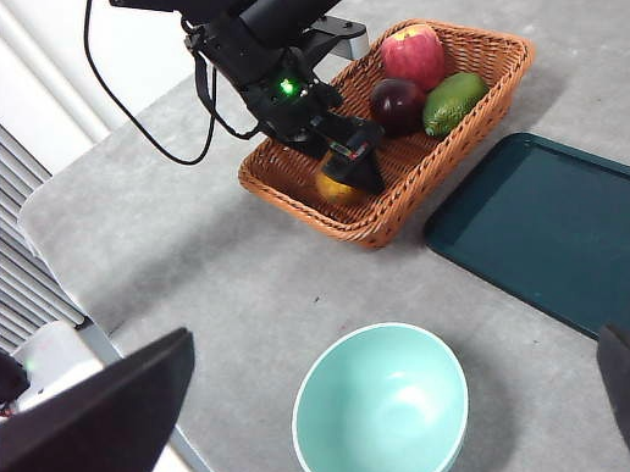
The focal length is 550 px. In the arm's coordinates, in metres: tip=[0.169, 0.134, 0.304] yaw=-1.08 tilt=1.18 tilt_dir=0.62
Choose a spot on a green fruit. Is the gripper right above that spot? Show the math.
Green fruit: at (453, 103)
Where the gripper would land: below the image
Gap right in the image: about -0.005 m
Gap up in the image: about 0.392 m
Image right, in the arm's axes = (cos(yaw), sin(yaw)) = (cos(-1.08), sin(-1.08)) = (0.471, -0.882)
Image up, in the arm's axes = (-sin(yaw), cos(yaw)) = (0.882, 0.471)
Move = gap right * image right + gap up * image up = -0.005 * (0.471, -0.882) + 0.392 * (0.882, 0.471) = (0.343, 0.189) m
New position = tip + move = (0.169, 0.134) + (0.343, 0.189) = (0.512, 0.323) m
Length of the move = sqrt(0.343^2 + 0.189^2) = 0.392 m
Lined up (within 0.02 m)? 0.392 >= 0.02, so no
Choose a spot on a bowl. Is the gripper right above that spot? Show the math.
Bowl: at (380, 410)
Where the gripper would land: below the image
Gap right in the image: about -0.096 m
Gap up in the image: about 0.120 m
Image right, in the arm's axes = (cos(yaw), sin(yaw)) = (cos(-1.08), sin(-1.08)) = (0.471, -0.882)
Image up, in the arm's axes = (-sin(yaw), cos(yaw)) = (0.882, 0.471)
Move = gap right * image right + gap up * image up = -0.096 * (0.471, -0.882) + 0.120 * (0.882, 0.471) = (0.061, 0.141) m
New position = tip + move = (0.169, 0.134) + (0.061, 0.141) = (0.230, 0.275) m
Length of the move = sqrt(0.061^2 + 0.141^2) = 0.154 m
Lined up (within 0.02 m)? 0.154 >= 0.02, so no
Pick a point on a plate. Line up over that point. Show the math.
Plate: at (606, 238)
Where the gripper would land: below the image
Gap right in the image: about 0.099 m
Gap up in the image: about 0.243 m
Image right, in the arm's axes = (cos(yaw), sin(yaw)) = (cos(-1.08), sin(-1.08)) = (0.471, -0.882)
Image up, in the arm's axes = (-sin(yaw), cos(yaw)) = (0.882, 0.471)
Move = gap right * image right + gap up * image up = 0.099 * (0.471, -0.882) + 0.243 * (0.882, 0.471) = (0.261, 0.027) m
New position = tip + move = (0.169, 0.134) + (0.261, 0.027) = (0.430, 0.161) m
Length of the move = sqrt(0.261^2 + 0.027^2) = 0.262 m
Already lined up (within 0.02 m)? 0.262 >= 0.02, so no
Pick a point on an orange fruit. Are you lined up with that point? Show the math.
Orange fruit: at (335, 190)
Where the gripper would land: below the image
Gap right in the image: about -0.133 m
Gap up in the image: about 0.330 m
Image right, in the arm's axes = (cos(yaw), sin(yaw)) = (cos(-1.08), sin(-1.08)) = (0.471, -0.882)
Image up, in the arm's axes = (-sin(yaw), cos(yaw)) = (0.882, 0.471)
Move = gap right * image right + gap up * image up = -0.133 * (0.471, -0.882) + 0.330 * (0.882, 0.471) = (0.228, 0.273) m
New position = tip + move = (0.169, 0.134) + (0.228, 0.273) = (0.397, 0.407) m
Length of the move = sqrt(0.228^2 + 0.273^2) = 0.356 m
Lined up (within 0.02 m)? 0.356 >= 0.02, so no
